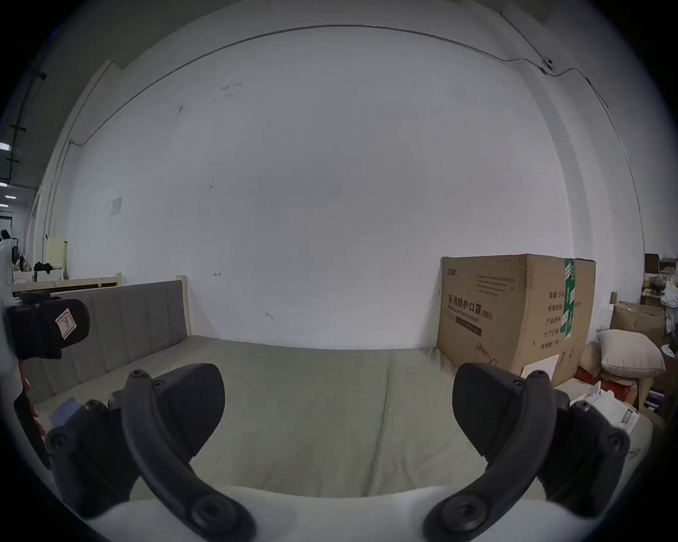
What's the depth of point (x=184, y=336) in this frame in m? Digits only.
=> 1.00
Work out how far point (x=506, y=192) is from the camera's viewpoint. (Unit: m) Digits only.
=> 0.96
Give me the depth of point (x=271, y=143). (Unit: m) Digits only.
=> 1.04
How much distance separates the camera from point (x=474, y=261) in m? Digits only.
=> 0.72
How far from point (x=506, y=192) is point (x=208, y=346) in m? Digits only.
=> 2.01
